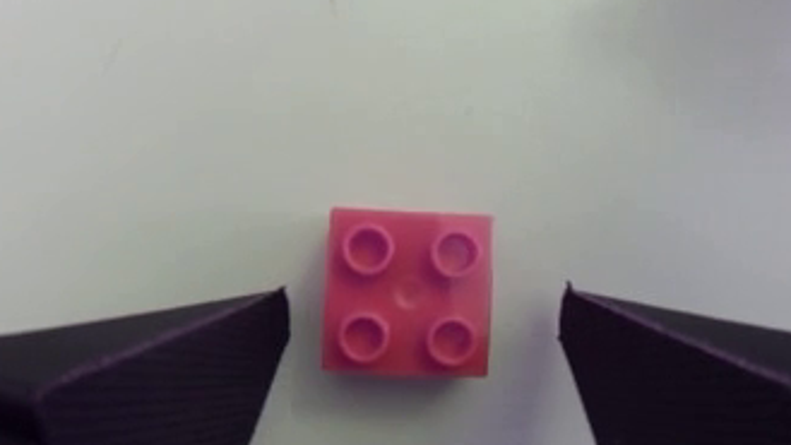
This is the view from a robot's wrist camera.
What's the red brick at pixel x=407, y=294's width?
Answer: Around 1.2 in across.
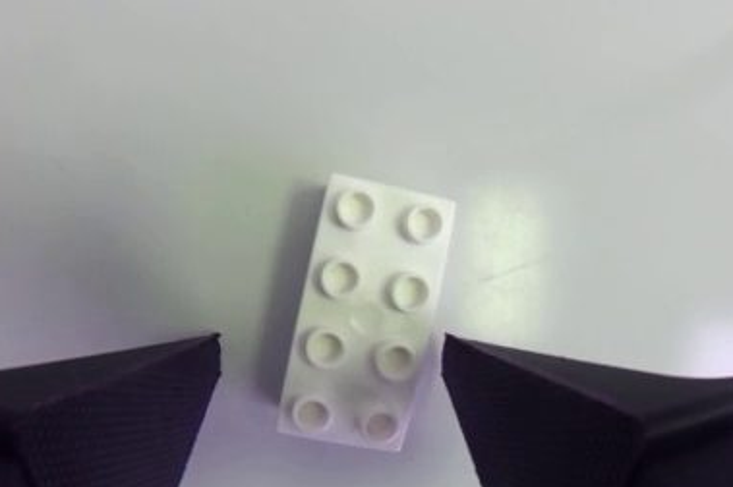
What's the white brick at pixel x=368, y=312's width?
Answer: Around 1.3 in across.
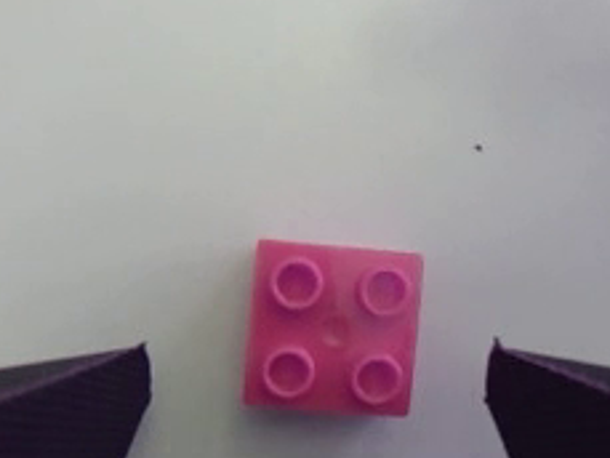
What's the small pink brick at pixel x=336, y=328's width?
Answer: Around 1.2 in across.
